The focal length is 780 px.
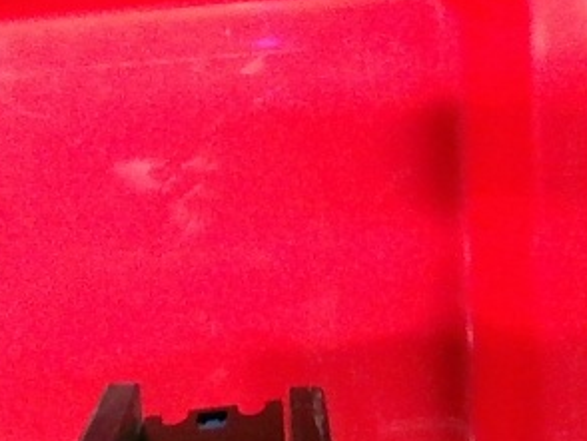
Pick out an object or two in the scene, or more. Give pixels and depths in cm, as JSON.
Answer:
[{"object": "tray floor", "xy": [118, 204], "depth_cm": 19.9}]

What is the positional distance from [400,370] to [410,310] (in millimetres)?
17

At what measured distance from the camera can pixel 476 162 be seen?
191 millimetres

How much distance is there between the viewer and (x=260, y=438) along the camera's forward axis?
0.143 metres

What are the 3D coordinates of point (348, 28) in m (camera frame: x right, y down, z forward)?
(0.013, -0.047, 0.187)

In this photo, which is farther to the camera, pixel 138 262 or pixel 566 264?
pixel 138 262

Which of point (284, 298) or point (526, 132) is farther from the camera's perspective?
point (284, 298)

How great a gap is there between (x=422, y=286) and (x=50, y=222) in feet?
0.322

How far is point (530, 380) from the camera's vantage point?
18.4 centimetres

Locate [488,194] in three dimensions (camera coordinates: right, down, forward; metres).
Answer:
(0.047, -0.006, 0.188)

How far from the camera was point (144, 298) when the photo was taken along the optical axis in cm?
20.5

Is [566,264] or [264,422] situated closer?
[264,422]

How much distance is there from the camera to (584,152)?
16.5 cm

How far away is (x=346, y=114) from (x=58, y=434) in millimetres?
118

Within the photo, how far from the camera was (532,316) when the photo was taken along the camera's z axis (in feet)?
0.589

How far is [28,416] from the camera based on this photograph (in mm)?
214

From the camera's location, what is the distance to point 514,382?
0.191 m

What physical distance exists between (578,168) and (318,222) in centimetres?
6.5
